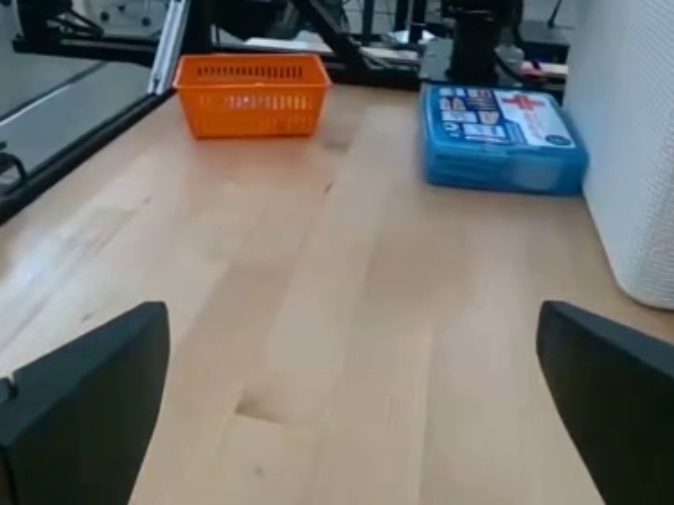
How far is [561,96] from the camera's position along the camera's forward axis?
2.293ft

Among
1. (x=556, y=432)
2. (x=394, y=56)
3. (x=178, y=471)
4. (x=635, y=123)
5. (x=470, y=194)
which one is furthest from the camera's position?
(x=394, y=56)

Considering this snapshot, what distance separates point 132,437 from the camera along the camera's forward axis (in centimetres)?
8.8

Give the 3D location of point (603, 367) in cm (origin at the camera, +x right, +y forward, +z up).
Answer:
(4.0, 9.0, -1.7)

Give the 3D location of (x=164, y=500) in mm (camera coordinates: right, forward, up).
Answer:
(-74, 250, -107)

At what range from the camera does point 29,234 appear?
0.41 metres

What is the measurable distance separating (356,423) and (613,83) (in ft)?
1.04

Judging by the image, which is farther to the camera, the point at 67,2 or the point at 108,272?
the point at 67,2

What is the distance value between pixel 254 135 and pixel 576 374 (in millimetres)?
511

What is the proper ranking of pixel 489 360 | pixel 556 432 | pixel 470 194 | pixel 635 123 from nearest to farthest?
1. pixel 556 432
2. pixel 489 360
3. pixel 635 123
4. pixel 470 194

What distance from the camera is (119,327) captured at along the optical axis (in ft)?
0.30

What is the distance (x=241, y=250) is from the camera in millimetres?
412

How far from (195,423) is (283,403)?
45mm

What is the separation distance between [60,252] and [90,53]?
0.50 m

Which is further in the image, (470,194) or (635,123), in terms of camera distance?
(470,194)

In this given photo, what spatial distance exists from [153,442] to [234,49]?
62.0cm

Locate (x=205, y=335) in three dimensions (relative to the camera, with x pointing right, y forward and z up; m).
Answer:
(-0.077, 0.338, -0.048)

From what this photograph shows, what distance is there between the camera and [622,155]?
1.325ft

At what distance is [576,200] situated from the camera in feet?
1.65

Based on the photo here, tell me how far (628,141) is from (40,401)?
1.338 feet

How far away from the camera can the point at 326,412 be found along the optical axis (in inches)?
11.67

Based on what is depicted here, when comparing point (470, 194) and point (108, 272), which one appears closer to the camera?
point (108, 272)

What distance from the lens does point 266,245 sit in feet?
1.38
